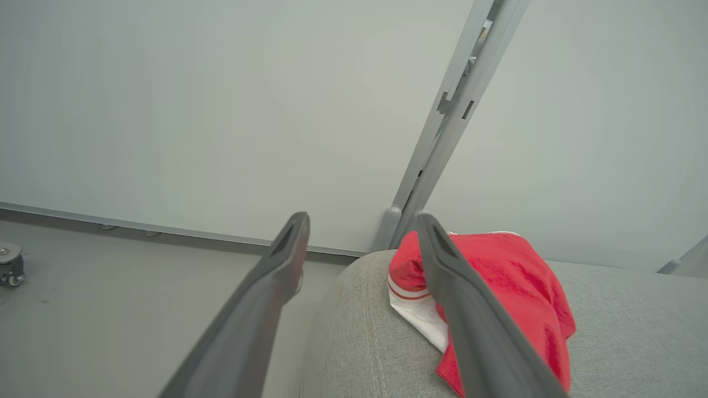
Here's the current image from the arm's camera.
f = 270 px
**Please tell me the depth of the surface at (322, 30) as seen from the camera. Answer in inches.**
About 16.3in from the camera.

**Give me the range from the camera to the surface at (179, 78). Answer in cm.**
Depth: 43.6cm.

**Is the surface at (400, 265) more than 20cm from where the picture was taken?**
Yes

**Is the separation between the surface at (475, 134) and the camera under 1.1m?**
Yes

